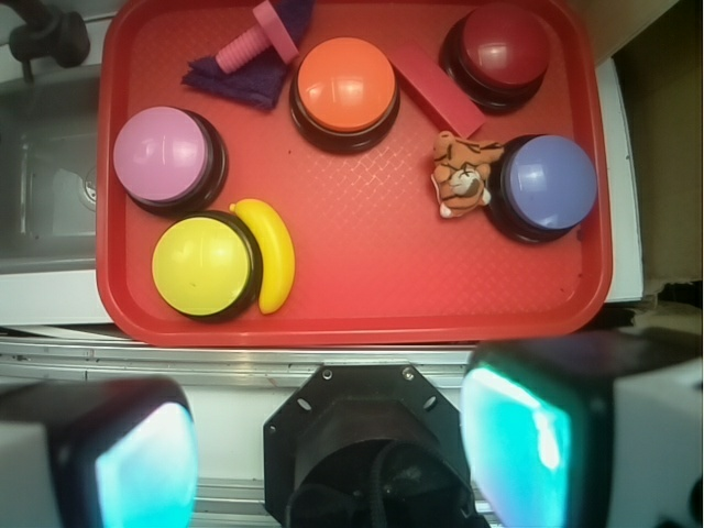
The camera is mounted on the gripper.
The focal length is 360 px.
1. Is point (308,382) less than 100 mm out from the lens?
Nope
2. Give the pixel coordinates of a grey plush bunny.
Can't see any grey plush bunny
3. is there a red tray here
Yep
4. Not the pixel distance, the real one: how far is point (28,177) from point (569,182) (mm)? Just the number.
458
5. How much is the distance from the dark blue cloth near (245,73) to point (83,204) (mm)? Just the number.
181
6. How far away does the red block sit from the point where this was shot (mm)? Just the number.
280
7. The small pink toy bolt is how far from the camera (mm)? Just the number.
260
